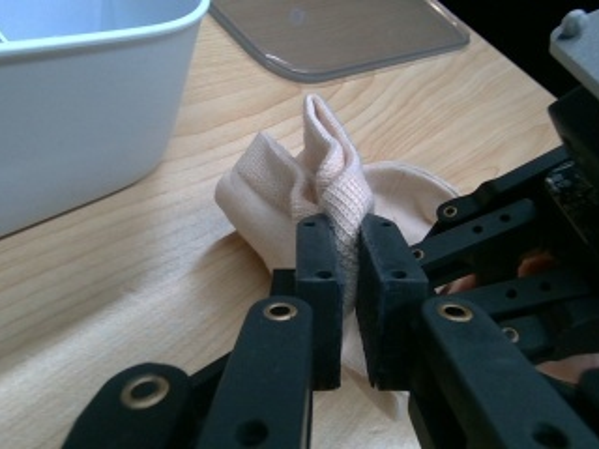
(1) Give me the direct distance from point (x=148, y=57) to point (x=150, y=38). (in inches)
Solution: around 0.3 in
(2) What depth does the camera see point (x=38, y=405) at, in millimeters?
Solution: around 119 mm
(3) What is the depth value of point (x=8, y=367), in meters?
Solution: around 0.121 m
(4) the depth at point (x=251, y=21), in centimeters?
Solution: around 29.0 cm
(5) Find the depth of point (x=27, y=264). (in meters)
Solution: around 0.140 m
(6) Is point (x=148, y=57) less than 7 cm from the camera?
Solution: nope
